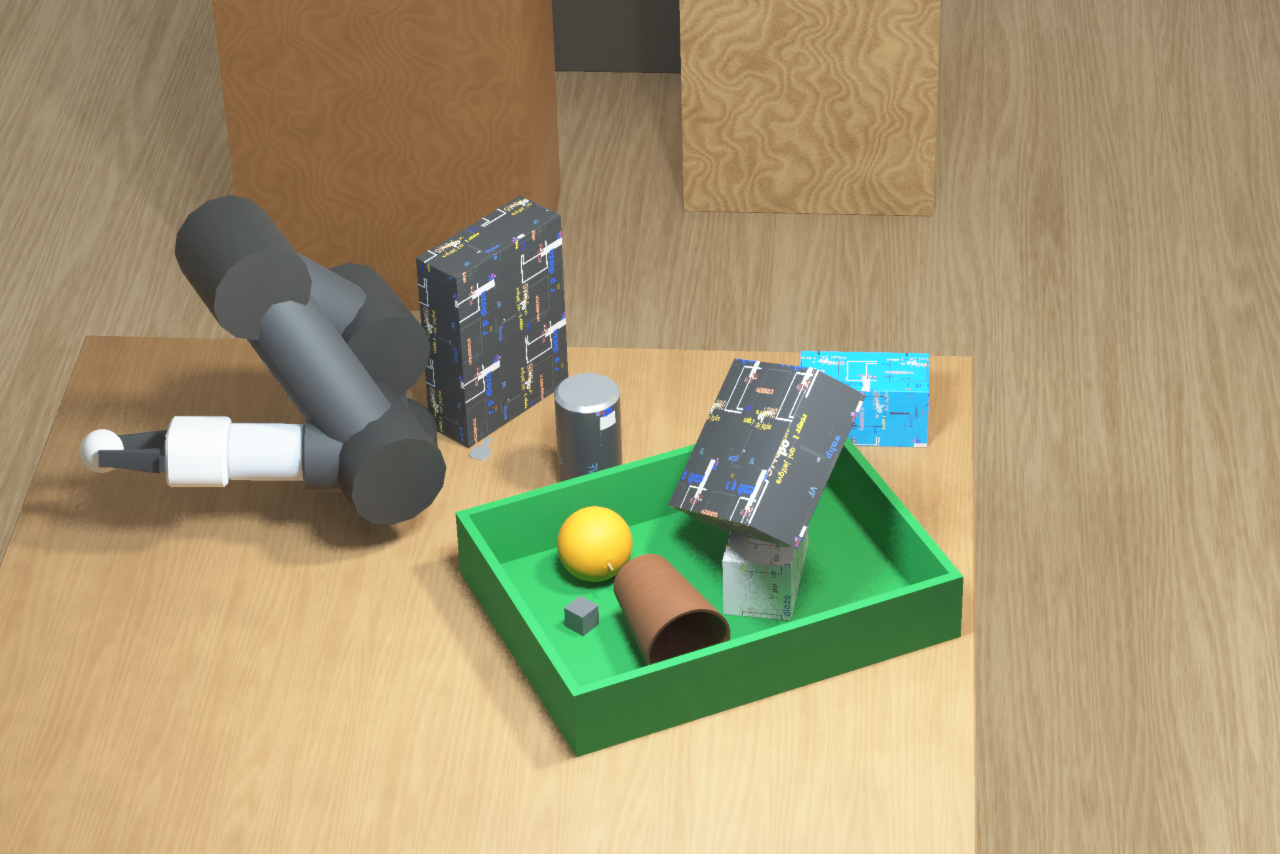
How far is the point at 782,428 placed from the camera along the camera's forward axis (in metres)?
3.014

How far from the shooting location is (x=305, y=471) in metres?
3.179

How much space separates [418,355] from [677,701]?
0.486 metres

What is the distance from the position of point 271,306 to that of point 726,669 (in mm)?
570

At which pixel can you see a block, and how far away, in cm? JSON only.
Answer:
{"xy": [581, 616], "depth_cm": 310.7}

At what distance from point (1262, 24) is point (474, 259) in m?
2.411

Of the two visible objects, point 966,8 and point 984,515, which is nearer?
point 984,515

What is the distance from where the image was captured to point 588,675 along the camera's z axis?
307.4cm

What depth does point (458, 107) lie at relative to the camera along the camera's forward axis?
449.2 cm

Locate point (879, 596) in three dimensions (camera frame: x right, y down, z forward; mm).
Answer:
(225, 159, 3044)

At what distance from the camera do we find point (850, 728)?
3.009m

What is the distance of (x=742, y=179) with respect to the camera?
191.16 inches

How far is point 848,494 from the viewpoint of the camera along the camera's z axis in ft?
10.691

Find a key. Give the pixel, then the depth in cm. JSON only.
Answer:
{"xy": [481, 451], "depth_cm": 336.2}

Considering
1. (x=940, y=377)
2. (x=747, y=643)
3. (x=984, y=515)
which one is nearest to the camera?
(x=747, y=643)

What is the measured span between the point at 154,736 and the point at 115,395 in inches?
21.87

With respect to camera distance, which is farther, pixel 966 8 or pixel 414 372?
pixel 966 8

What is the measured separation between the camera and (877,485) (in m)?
3.181

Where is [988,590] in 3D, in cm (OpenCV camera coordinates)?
(44.8, 21.0, 416.3)
